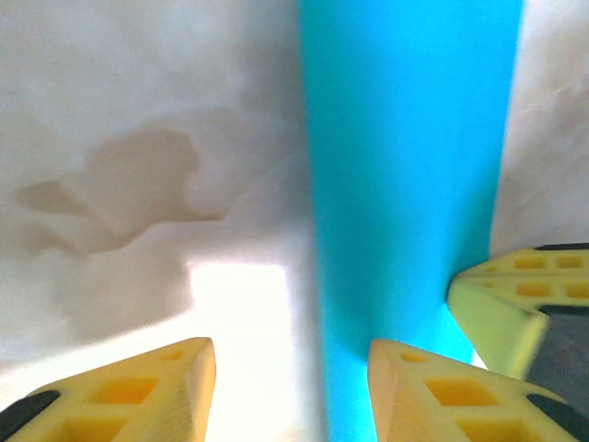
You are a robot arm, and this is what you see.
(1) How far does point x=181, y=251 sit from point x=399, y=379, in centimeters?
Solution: 6.1 centimeters
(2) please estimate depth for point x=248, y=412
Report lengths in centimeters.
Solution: 12.8 centimeters
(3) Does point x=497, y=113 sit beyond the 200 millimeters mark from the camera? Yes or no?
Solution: no
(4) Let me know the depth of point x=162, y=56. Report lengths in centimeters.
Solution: 7.9 centimeters
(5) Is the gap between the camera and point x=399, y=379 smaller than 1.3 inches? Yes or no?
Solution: no
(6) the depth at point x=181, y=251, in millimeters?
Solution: 97 millimeters
